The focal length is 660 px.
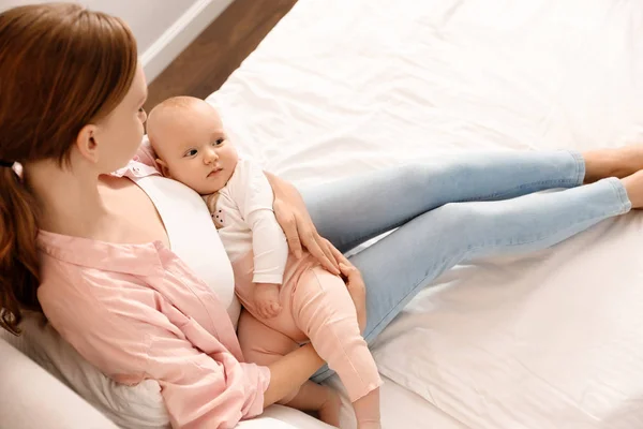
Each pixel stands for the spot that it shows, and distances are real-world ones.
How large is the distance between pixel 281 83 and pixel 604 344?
93 centimetres

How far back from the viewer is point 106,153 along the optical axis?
0.87m

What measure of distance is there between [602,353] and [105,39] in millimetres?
942

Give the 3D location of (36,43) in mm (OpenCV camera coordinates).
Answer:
(-330, -198, 761)

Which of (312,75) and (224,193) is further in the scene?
(312,75)

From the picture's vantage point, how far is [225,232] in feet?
3.76

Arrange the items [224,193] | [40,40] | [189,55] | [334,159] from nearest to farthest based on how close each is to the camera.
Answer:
[40,40] → [224,193] → [334,159] → [189,55]

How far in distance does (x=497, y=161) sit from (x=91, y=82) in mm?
818

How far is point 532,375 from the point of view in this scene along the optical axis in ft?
3.71

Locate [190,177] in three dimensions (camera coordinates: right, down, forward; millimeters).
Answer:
(-231, -65, 1153)

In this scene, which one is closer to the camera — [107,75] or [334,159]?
[107,75]

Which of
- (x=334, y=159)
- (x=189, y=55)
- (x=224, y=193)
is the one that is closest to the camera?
(x=224, y=193)

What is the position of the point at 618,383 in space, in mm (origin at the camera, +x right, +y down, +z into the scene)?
(500, 284, 1104)

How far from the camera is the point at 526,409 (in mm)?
1103

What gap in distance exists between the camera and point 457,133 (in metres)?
1.48

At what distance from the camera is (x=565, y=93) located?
4.96 feet

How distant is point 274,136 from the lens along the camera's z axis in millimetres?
1534

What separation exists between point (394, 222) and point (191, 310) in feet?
1.51

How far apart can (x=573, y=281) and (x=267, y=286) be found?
580mm

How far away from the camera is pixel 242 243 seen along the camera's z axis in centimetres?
114

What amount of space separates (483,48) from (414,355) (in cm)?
83

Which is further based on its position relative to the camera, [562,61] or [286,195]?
[562,61]

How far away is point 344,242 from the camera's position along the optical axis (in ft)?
4.16
